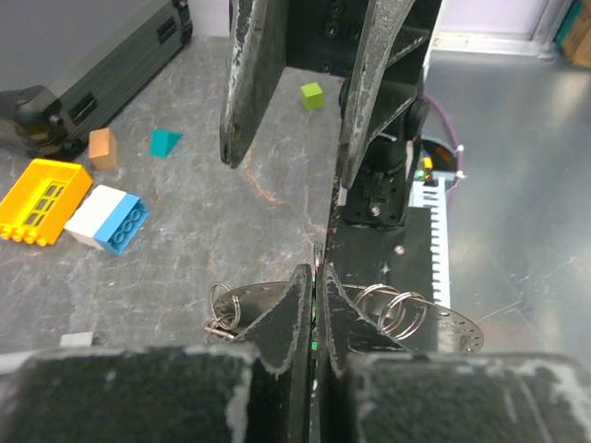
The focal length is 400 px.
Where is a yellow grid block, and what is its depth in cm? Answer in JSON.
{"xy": [35, 209], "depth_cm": 48.4}
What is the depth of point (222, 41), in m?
0.67
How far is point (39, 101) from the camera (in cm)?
45.5
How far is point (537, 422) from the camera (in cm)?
3.0
